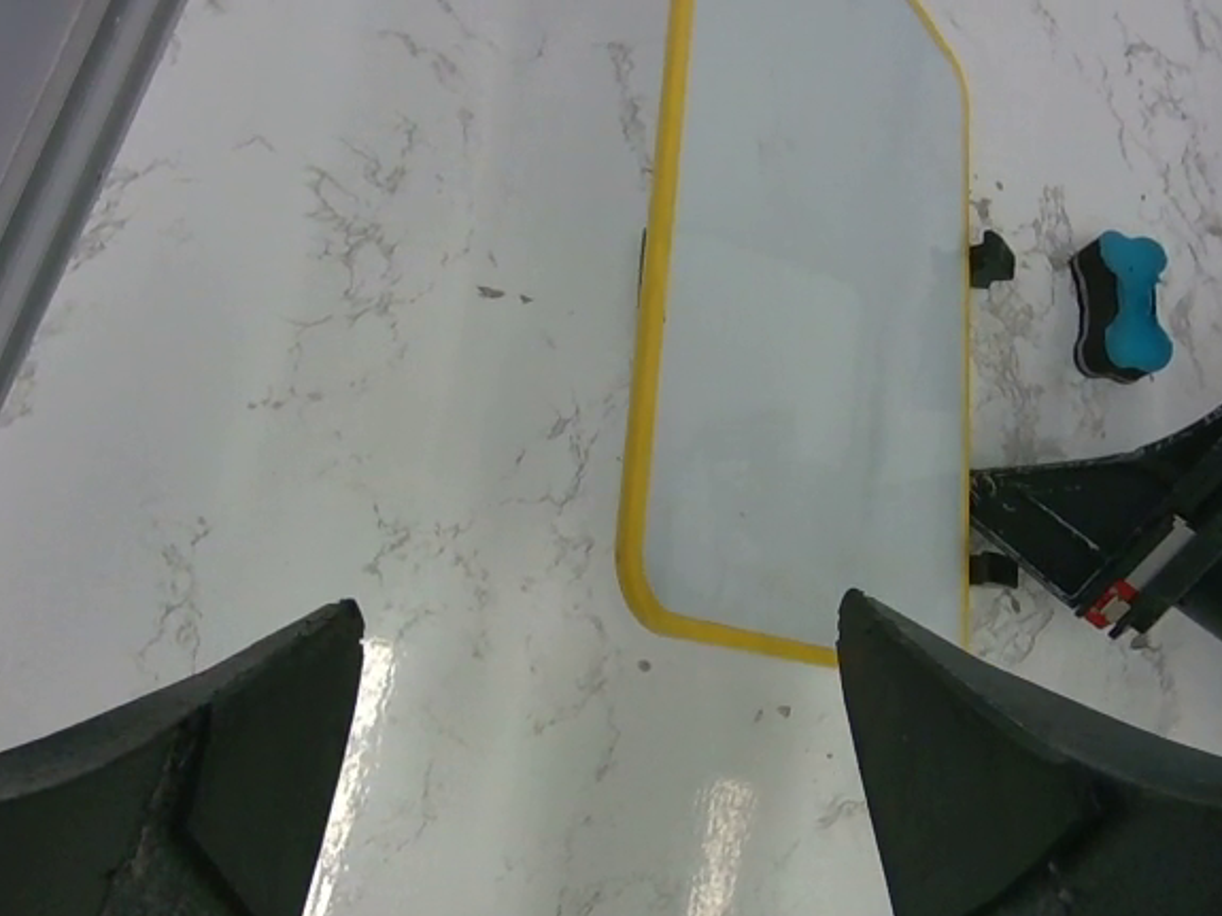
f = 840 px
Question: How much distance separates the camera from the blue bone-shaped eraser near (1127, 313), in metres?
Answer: 0.40 metres

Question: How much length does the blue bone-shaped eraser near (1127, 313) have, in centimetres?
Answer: 8 centimetres

